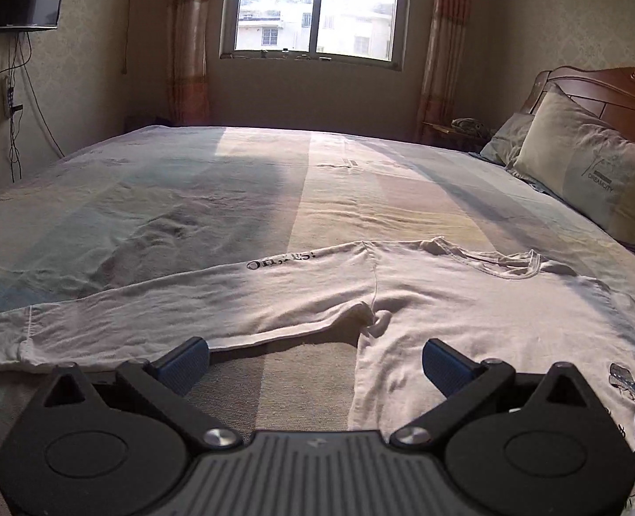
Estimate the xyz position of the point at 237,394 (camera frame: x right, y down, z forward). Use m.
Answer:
(-0.062, 0.105, 0.233)

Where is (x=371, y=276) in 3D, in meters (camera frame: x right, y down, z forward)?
(0.066, 0.022, 0.396)

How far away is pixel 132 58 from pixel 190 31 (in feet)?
1.601

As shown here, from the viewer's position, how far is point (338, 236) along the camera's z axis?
1.594 ft

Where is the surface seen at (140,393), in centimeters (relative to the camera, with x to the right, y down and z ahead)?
(-4.6, 3.5, 7.1)

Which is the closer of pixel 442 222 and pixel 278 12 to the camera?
pixel 442 222

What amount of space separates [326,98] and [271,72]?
0.467 meters

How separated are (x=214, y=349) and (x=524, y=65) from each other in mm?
2329

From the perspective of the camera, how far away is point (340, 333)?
307 mm

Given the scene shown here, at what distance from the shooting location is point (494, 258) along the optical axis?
1.565ft

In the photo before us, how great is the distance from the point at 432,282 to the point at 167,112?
2525mm

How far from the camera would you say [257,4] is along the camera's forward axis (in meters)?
2.018

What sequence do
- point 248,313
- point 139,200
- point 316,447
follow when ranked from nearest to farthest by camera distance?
1. point 316,447
2. point 248,313
3. point 139,200

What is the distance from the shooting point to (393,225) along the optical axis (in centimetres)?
55.1

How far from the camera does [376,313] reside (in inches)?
13.03

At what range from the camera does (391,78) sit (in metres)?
2.204

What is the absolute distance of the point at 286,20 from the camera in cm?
209.6

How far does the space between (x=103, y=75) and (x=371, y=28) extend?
79.68 inches

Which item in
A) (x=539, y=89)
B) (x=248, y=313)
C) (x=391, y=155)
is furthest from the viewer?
(x=539, y=89)

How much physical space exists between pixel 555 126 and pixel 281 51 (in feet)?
6.722

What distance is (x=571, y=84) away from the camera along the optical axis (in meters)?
1.078

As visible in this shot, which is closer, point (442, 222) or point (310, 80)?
point (442, 222)

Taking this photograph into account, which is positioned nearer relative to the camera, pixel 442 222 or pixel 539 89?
pixel 442 222
